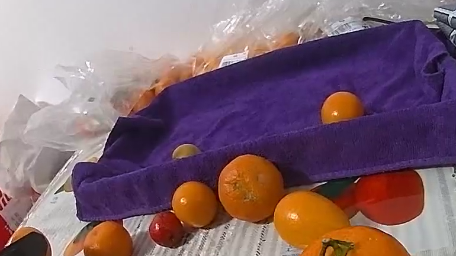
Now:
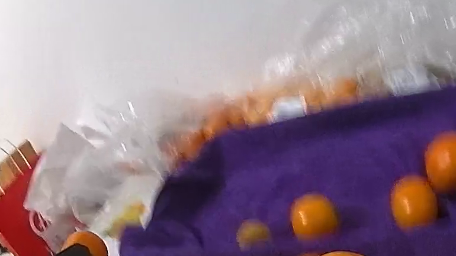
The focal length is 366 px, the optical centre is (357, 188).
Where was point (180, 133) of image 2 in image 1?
[133, 91]
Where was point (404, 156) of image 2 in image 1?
[338, 88]
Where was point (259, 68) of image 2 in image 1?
[208, 29]
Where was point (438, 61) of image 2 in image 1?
[373, 11]
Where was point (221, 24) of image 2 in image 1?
out of view
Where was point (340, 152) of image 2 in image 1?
[281, 91]
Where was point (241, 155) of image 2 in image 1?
[189, 104]
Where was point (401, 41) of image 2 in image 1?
out of view
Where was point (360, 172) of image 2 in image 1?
[298, 103]
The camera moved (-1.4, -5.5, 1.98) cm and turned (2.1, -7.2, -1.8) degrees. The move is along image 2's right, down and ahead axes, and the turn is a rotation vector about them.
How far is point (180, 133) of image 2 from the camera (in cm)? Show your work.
In image 1: (133, 91)
Lens distortion: too large to triangulate
Estimated depth ≈ 45.6 cm
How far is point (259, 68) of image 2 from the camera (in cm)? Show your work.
In image 1: (208, 29)
Lens distortion: too large to triangulate
Estimated depth ≈ 53.2 cm
